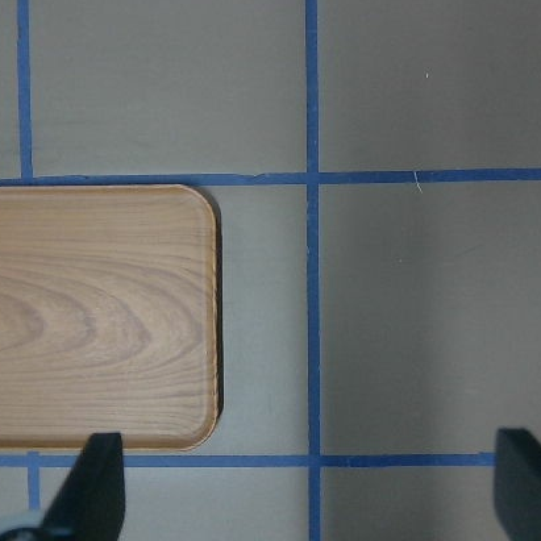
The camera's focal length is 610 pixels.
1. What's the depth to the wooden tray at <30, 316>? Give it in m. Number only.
0.523
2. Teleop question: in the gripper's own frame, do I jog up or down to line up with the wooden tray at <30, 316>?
down
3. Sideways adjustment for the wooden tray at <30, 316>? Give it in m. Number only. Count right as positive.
-0.209
